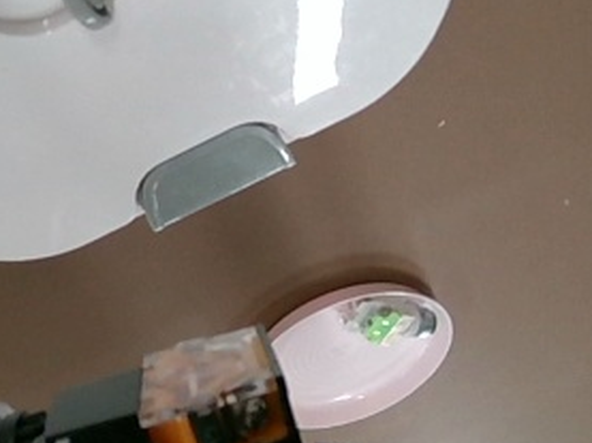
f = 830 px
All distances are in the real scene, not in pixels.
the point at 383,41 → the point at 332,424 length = 545 millimeters
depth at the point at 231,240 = 594 millimeters
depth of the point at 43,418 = 145 millimeters
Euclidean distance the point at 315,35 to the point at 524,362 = 622 millimeters
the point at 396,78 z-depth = 328 millimeters
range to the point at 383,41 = 314 millimeters
